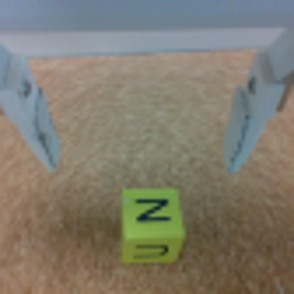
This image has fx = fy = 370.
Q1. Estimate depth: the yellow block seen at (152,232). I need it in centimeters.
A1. around 21.2 cm

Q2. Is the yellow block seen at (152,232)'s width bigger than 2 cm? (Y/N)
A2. Y

